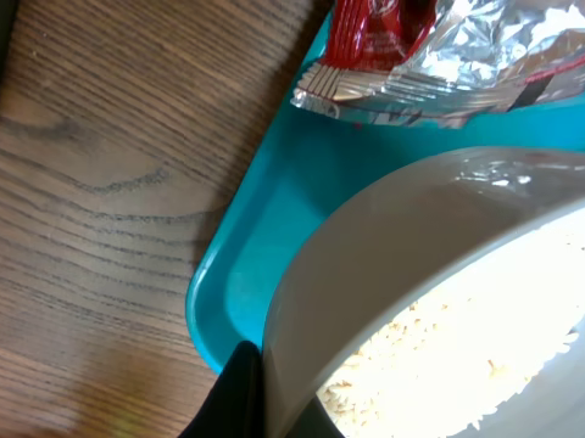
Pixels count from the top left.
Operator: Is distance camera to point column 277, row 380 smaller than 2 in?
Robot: no
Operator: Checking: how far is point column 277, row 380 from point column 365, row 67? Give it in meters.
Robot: Close to 0.089 m.
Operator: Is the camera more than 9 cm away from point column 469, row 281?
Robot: yes
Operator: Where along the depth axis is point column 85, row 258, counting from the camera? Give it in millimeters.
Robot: I'd say 165 mm.
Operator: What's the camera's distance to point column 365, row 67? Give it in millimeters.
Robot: Looks like 116 mm.
